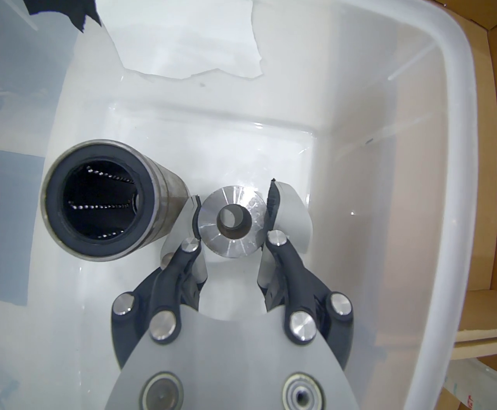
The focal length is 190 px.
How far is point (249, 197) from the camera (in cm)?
9.7
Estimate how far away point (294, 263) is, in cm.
7.8
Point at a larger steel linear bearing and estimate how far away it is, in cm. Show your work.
Location: (165, 194)
Opposite edges: (75, 256), (139, 152)
Size in the image = √((139 − 75)² + (256 − 152)²) = 122 px
True size ≈ 5.0 cm
Distance = focal length × true size ÷ size in the image = 190 × 5.0 ÷ 122 = 7.8 cm
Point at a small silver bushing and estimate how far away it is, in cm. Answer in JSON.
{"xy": [212, 228], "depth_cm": 9.6}
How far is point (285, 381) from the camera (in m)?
0.045
